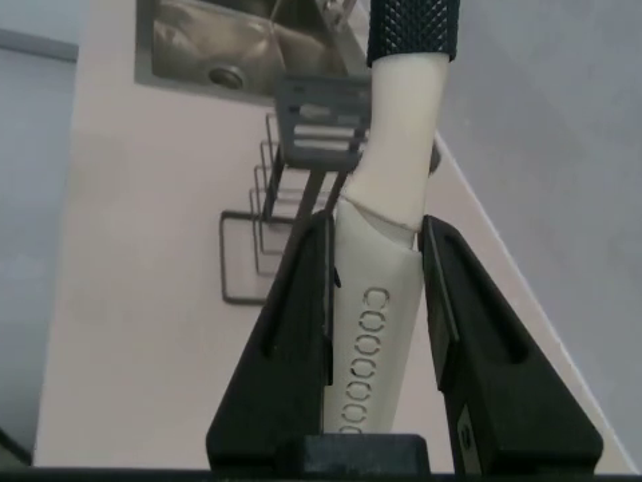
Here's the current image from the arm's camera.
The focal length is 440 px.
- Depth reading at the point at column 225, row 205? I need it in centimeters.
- 55.6 cm
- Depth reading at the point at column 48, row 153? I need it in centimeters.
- 149.3 cm
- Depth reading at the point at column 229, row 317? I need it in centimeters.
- 46.0 cm
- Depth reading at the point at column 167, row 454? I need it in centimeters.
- 36.5 cm
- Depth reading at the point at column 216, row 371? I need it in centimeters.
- 42.2 cm
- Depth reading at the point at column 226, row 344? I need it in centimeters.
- 44.1 cm
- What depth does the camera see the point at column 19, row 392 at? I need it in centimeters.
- 103.1 cm
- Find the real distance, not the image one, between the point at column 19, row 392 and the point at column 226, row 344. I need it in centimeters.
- 87.3 cm
